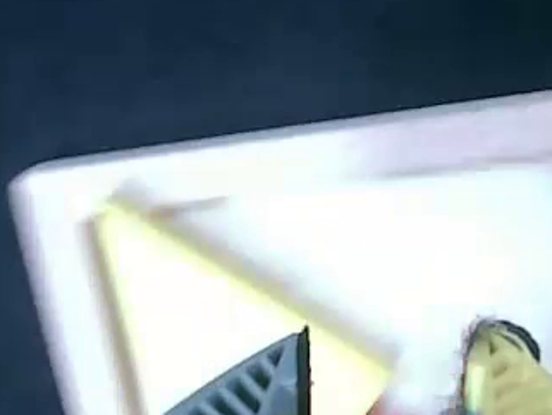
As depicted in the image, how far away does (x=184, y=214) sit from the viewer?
153 mm

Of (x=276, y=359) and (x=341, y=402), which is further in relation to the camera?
(x=341, y=402)

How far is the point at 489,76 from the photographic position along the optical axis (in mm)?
142

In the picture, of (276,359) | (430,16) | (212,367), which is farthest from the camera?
(212,367)

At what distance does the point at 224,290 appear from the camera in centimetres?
15.6

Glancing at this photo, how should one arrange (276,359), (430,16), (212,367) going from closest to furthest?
(276,359)
(430,16)
(212,367)

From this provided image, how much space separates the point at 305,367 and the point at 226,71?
59 millimetres

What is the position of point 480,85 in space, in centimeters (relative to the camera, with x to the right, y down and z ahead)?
(3.8, -2.3, 14.3)

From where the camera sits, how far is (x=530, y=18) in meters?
0.139

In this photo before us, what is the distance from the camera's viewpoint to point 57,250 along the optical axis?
0.155 meters

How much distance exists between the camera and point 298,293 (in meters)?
0.156

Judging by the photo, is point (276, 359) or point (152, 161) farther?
point (152, 161)

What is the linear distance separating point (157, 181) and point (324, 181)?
31 millimetres

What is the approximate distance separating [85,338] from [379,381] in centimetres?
5.9

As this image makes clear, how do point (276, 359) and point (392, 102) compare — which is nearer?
point (276, 359)

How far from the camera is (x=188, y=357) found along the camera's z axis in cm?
16.0

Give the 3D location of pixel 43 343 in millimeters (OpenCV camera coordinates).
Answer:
(-47, 28, 165)

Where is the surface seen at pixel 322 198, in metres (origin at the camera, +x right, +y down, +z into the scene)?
(0.009, -0.002, 0.150)

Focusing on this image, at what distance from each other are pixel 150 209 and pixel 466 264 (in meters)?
0.062

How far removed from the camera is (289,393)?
0.366 ft

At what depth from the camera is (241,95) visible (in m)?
0.148

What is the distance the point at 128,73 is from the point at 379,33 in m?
0.047
